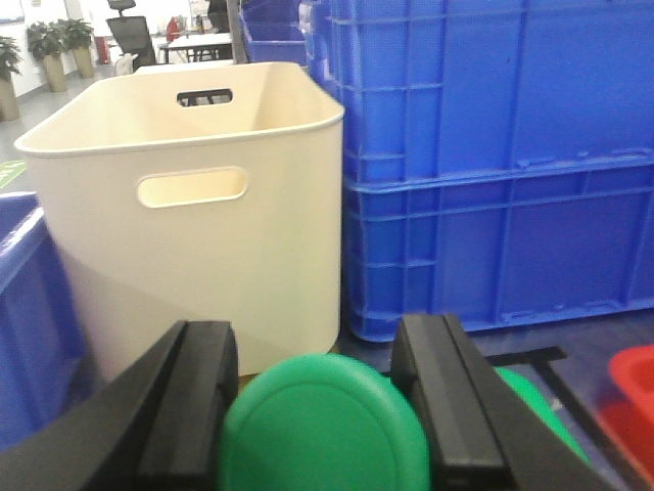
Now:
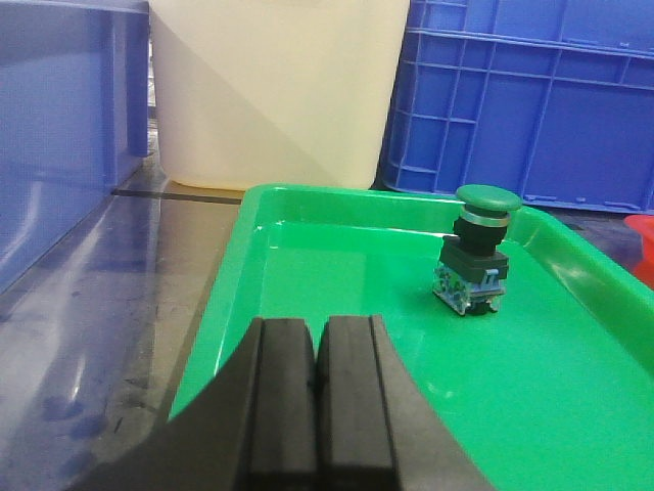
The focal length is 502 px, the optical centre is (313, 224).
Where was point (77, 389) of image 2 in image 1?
out of view
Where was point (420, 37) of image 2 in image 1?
[360, 195]
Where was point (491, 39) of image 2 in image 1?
[435, 184]
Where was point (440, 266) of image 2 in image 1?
out of view
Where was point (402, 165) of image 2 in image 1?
[365, 312]
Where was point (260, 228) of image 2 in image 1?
out of view
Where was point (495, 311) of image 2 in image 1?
out of view
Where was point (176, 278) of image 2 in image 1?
out of view
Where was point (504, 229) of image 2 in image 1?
out of view
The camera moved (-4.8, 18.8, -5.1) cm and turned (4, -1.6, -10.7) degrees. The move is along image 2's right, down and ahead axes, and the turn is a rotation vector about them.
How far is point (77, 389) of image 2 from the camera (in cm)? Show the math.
Match in image 1: out of view, so can't triangulate
Depth ≈ 22.3 cm
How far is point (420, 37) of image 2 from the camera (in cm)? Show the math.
Match in image 1: (360, 195)
Lens distortion: small
With the camera's turn undone = (360, 195) rotated by (-4, 1.6, 10.7) degrees = (375, 240)
Disparity in y = 240 - 37 = 203 px
Pixels from centre = 240 - 224 = 16 px
Depth = (focal length * move down - pixels from centre * move ahead) / disparity = (502 * 18.8 - 16 * (-5.1)) / 203 = (9437.6 - (-81.6)) / 203 = 9519.2 / 203 = 46.9 cm
